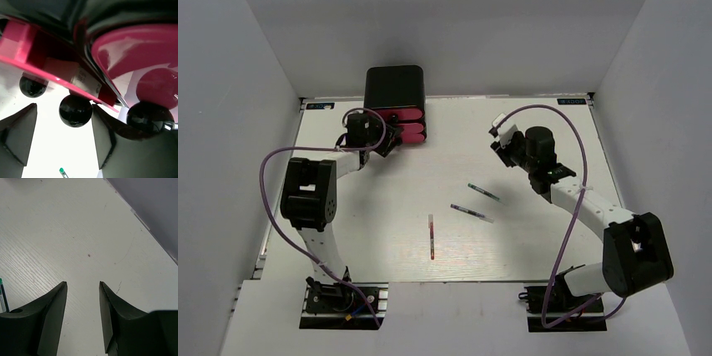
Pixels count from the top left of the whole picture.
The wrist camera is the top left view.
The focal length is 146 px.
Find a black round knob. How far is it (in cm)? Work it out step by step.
Pixel: (75, 110)
Edge pixels: (59, 107), (91, 116)
Size in pixels = √((91 - 59)² + (116 - 107)²) = 33 px
True size ≈ 2.8 cm
Depth = focal length · true size / size in pixels = 146 · 2.8 / 33 = 12.4 cm
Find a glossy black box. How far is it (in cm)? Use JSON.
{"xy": [45, 15], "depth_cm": 4.8}
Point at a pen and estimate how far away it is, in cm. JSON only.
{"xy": [63, 171], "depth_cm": 37.7}
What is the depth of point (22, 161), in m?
0.107
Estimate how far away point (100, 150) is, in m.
0.106
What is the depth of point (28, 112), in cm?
12.0
